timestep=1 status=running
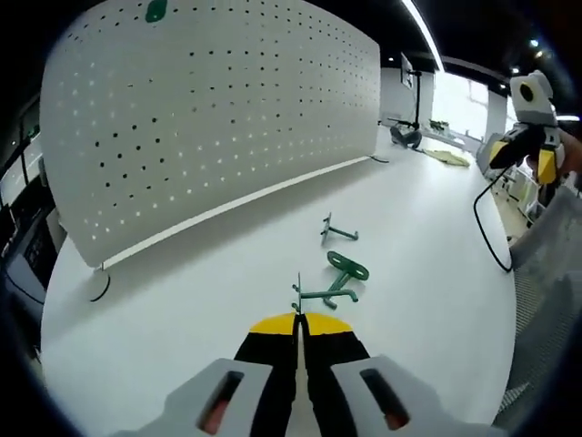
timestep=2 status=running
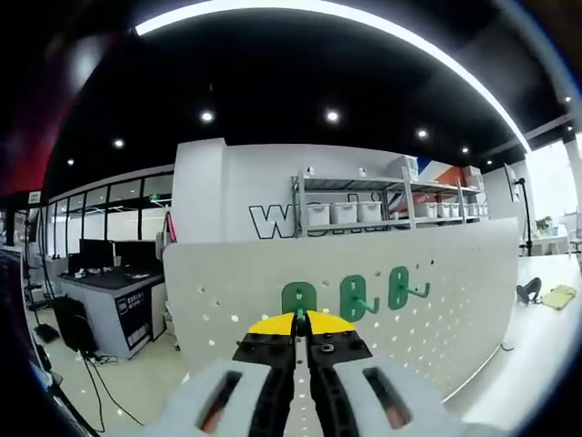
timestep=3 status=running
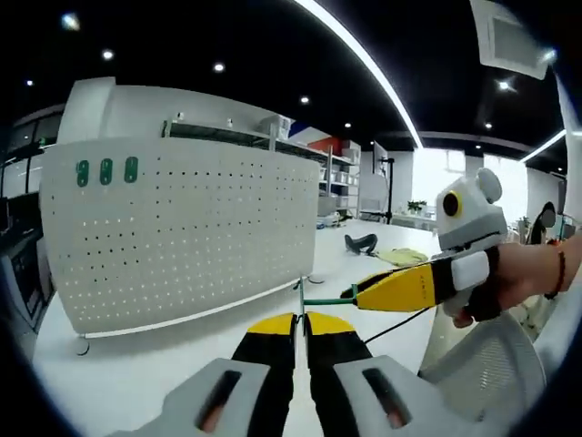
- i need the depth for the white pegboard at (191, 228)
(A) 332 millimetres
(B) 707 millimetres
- (A)
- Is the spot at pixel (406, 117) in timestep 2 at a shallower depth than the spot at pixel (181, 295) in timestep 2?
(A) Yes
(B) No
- (B)
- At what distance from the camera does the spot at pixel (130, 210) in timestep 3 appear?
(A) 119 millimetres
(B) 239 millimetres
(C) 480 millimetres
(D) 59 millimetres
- (B)
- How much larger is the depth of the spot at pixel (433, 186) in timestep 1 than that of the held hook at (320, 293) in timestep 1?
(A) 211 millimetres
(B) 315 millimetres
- (A)
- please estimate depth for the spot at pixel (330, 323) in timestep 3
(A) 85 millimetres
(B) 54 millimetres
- (A)
